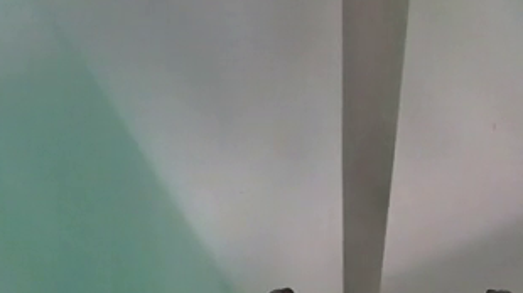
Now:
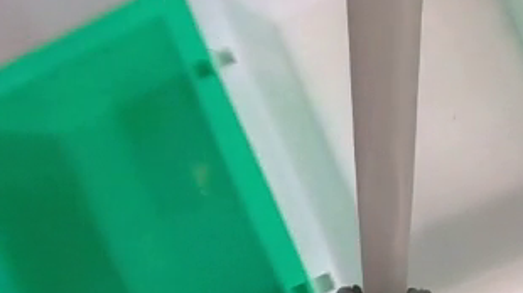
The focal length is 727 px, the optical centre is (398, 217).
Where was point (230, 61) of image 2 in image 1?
out of view
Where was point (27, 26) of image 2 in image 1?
out of view
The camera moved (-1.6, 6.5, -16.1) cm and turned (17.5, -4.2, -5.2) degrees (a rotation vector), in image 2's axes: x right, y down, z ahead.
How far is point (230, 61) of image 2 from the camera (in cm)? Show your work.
Same point in image 1: out of view, so can't triangulate
Depth by eye ≈ 25.5 cm
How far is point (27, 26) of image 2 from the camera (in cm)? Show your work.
Same point in image 1: out of view, so can't triangulate
Depth by eye ≈ 34.7 cm
